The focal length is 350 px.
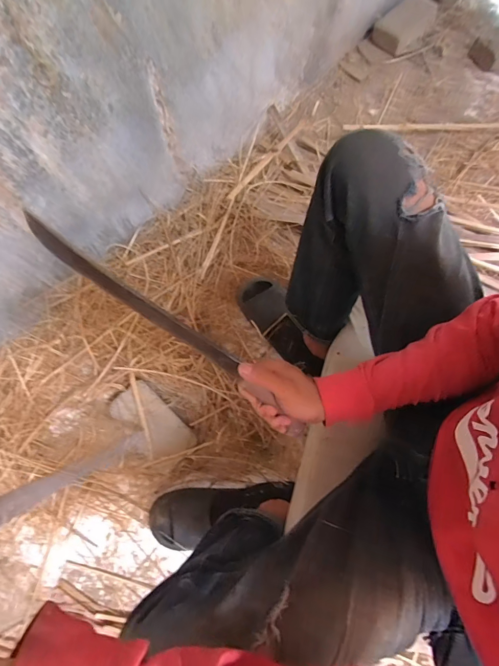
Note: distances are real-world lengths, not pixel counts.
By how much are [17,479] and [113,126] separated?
0.795 m

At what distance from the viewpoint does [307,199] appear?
0.969 meters

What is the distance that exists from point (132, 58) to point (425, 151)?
2.742ft

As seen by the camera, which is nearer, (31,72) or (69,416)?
(31,72)

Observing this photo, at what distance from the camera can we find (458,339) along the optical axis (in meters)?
0.412

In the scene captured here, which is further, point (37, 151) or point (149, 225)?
point (149, 225)

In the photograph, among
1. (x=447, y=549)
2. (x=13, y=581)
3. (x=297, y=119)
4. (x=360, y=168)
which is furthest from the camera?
(x=297, y=119)

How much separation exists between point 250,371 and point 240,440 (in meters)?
0.440

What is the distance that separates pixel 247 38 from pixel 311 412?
0.847 meters

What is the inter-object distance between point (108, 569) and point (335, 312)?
0.743 metres

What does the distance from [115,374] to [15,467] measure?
294 millimetres

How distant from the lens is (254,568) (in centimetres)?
39.6

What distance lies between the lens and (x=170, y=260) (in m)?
0.923

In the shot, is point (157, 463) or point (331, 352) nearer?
point (331, 352)

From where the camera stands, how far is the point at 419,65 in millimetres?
1143

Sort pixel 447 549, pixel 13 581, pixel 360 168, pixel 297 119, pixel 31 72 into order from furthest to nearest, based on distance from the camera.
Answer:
pixel 297 119 > pixel 13 581 > pixel 31 72 > pixel 360 168 > pixel 447 549

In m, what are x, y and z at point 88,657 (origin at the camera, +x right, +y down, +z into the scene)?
(-0.103, 0.208, 0.227)

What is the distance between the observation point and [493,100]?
1100mm

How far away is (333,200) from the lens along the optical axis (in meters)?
0.486

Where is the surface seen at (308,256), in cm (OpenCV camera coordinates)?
(9.6, -12.4, 57.4)

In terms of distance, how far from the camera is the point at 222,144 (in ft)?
3.233

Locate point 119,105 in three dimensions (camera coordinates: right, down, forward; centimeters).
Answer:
(-25.5, -44.7, 69.7)

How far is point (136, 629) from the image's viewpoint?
333 millimetres
